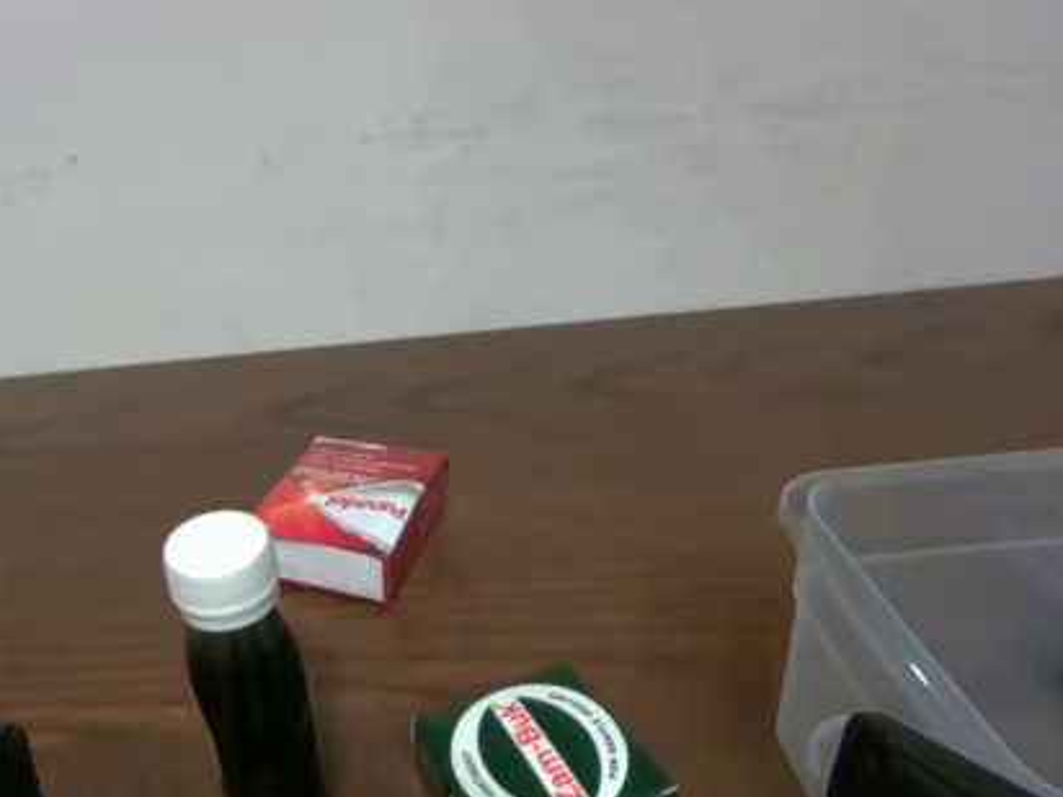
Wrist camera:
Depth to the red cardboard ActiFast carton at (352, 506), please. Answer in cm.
Close to 37.5 cm.
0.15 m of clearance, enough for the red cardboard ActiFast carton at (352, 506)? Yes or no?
Yes.
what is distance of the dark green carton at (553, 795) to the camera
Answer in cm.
Looks like 25.0 cm.
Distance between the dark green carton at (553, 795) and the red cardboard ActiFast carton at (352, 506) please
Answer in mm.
Around 164 mm, point to point.
